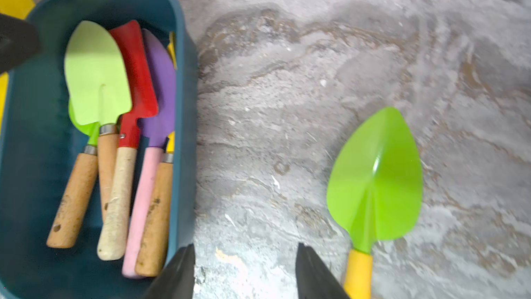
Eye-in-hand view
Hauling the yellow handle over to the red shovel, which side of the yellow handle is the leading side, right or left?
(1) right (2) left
2
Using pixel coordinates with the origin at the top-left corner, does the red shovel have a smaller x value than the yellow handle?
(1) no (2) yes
2
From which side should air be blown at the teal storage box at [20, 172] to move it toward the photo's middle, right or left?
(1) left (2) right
1
